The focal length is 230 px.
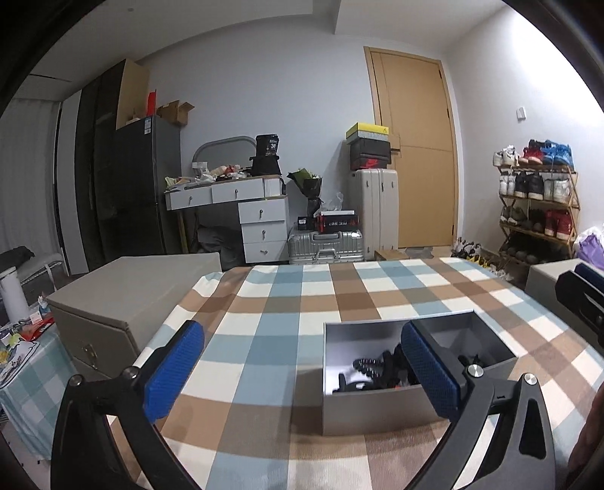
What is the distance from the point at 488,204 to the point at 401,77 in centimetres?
151.0

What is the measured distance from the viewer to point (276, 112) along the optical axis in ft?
5.943

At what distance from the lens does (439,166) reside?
1926mm

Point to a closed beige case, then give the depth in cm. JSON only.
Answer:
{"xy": [124, 302], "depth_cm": 31.9}

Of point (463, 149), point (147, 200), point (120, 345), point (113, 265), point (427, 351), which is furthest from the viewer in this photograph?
point (463, 149)

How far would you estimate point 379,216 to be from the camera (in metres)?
1.583

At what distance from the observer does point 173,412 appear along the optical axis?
17.4 cm

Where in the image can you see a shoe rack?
(536, 210)

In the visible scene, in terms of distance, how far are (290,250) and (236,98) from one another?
1588 mm

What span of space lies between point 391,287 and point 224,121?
6.997 feet

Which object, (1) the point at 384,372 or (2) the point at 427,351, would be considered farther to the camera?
(1) the point at 384,372

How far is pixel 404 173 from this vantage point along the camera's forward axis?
1.974 meters

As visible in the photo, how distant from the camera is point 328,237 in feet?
4.688

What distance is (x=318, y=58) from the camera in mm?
1628

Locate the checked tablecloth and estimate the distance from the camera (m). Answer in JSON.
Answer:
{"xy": [287, 302], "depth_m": 0.416}

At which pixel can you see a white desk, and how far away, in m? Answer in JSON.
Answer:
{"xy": [241, 210], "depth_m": 1.624}

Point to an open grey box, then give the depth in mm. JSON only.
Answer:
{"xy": [371, 411], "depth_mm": 144}

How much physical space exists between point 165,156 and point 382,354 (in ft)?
6.990

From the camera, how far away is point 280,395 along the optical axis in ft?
0.694

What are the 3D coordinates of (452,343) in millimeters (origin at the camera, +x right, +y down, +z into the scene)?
(184, 106, 229)

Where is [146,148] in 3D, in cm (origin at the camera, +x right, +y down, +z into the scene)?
(-127.3, -89.3, 142.2)

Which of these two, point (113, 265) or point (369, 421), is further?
point (113, 265)
